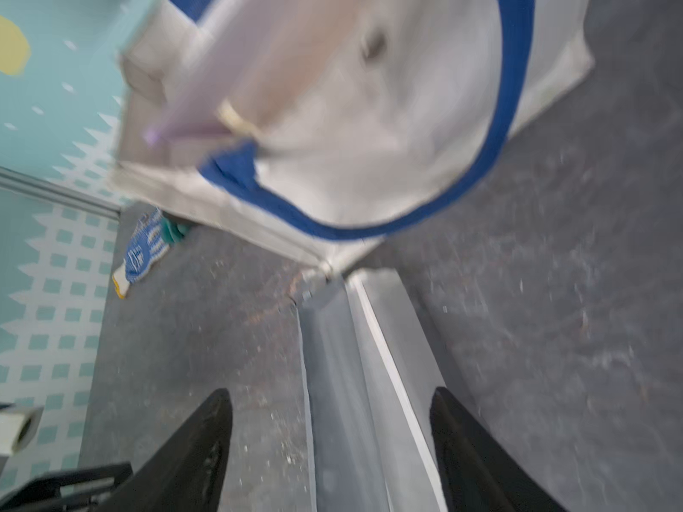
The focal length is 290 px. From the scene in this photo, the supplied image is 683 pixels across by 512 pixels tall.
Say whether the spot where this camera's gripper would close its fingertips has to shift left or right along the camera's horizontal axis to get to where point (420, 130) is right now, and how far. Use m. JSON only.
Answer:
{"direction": "right", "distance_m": 0.051}

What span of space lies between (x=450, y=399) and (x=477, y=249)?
0.714 ft

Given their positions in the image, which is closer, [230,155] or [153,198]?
[230,155]

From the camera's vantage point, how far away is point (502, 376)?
0.246 metres

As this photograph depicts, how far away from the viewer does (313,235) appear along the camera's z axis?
20.8 cm

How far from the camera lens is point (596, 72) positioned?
0.259 meters

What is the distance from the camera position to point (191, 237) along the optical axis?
546 millimetres

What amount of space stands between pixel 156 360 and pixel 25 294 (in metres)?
0.407

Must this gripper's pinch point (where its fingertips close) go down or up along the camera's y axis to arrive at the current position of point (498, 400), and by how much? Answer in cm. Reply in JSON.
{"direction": "down", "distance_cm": 6.3}

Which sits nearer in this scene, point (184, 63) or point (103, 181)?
point (184, 63)

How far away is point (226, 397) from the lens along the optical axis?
94mm

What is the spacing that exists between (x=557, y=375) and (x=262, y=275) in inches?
13.71

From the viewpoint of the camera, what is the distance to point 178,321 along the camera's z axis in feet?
1.659

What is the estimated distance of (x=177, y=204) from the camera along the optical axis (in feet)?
0.609

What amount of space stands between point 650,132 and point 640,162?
24 mm

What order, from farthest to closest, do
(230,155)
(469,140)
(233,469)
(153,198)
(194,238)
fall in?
(194,238), (233,469), (469,140), (153,198), (230,155)

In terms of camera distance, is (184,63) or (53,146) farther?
(53,146)

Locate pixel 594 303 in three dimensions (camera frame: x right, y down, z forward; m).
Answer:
(0.193, 0.034, 0.227)

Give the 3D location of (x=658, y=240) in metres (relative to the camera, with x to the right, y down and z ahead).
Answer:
(0.230, -0.010, 0.216)

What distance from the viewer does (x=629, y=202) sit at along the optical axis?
229 millimetres

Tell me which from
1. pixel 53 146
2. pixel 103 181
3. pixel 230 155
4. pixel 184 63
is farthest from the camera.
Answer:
pixel 103 181

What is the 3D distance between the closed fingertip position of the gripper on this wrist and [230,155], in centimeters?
11.4

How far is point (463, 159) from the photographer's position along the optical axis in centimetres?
21.8

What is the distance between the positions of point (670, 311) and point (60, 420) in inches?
39.79

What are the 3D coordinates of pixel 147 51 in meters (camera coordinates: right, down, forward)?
(-0.161, -0.158, 0.228)

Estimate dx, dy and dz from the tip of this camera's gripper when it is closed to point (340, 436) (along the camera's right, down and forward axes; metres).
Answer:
(0.000, 0.128, 0.208)

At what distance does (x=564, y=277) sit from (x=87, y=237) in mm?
1013
